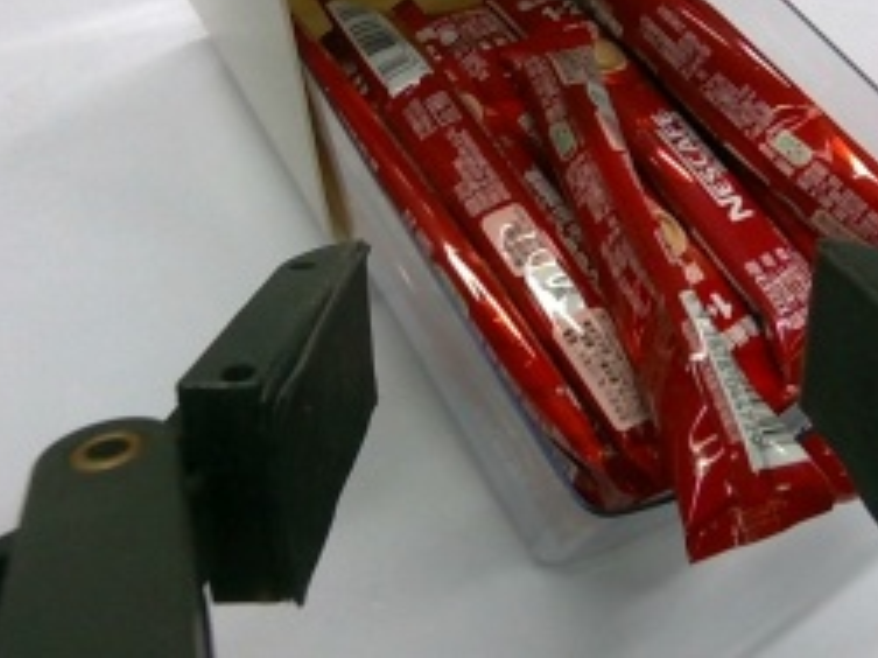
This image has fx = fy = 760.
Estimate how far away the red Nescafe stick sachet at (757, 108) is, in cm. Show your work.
Real span ≈ 2.3 cm
Opposite edges: (724, 145), (785, 78)
Apparent span = √((785 - 724)² + (145 - 78)²) = 91 px
Depth = focal length · real span / apparent span = 760 · 2.3 / 91 = 19.2 cm
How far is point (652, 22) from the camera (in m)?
0.20
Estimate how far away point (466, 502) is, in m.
0.19
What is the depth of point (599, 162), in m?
0.17
